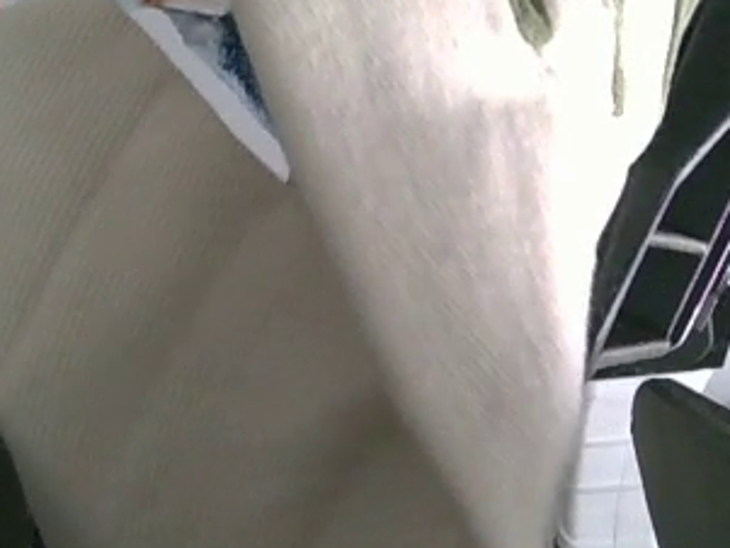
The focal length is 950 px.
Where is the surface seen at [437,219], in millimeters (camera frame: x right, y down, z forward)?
(7, -6, 98)

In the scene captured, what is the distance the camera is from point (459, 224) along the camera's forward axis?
0.100 metres

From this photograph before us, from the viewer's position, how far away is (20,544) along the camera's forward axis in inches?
5.35

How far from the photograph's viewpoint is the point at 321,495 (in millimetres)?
107

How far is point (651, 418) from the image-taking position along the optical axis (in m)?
0.144

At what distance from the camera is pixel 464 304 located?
0.327 feet

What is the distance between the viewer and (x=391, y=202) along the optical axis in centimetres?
9.5

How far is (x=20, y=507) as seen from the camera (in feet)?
0.434

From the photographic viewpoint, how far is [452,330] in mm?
99

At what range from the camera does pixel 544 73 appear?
111 millimetres
